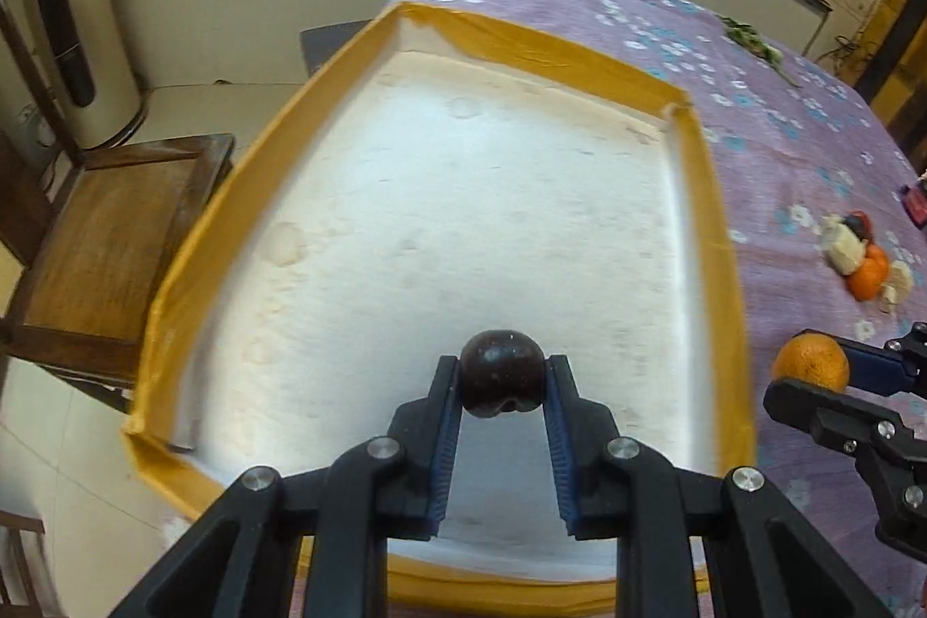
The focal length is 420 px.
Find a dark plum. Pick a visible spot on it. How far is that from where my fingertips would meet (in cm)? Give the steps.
Where the fingertips would meet: pixel (499, 368), depth ≈ 13.1 cm
Dark plum: pixel (502, 379), depth ≈ 10.9 cm
Ahead = object depth - fingertip depth = 10.9 - 13.1 = -2.2 cm
Right of the fingertips ≈ 0.1 cm
Down from the fingertips ≈ -0.3 cm
Straight-line distance = √(ahead² + right² + down²) = √((-2.2)² + 0.1² + (-0.3)²) = 2.2 cm
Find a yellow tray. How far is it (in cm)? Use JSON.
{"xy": [711, 213], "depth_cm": 21.6}
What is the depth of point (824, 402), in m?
0.101
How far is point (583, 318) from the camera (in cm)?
19.5
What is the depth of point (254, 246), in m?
0.171
